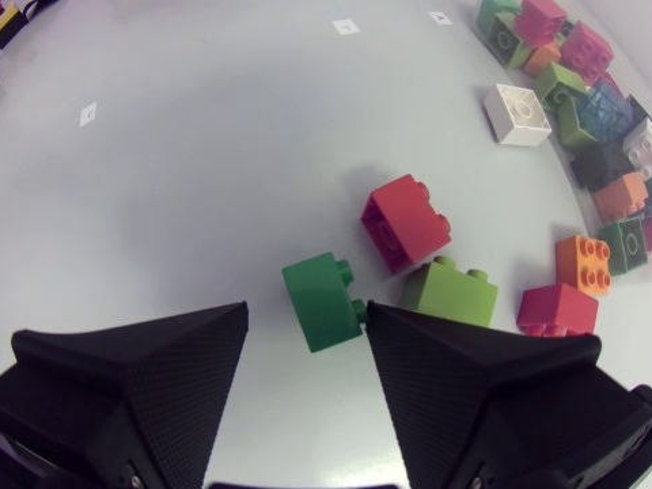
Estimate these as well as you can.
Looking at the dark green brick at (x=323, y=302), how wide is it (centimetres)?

Around 2.1 centimetres

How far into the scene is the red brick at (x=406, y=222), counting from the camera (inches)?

Around 4.4 inches

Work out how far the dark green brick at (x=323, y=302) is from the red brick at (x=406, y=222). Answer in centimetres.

Around 4.3 centimetres

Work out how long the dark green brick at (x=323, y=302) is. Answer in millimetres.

Around 34 millimetres

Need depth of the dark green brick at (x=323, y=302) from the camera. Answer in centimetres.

Around 11.5 centimetres

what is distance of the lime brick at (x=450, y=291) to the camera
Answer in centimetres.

Around 10.3 centimetres

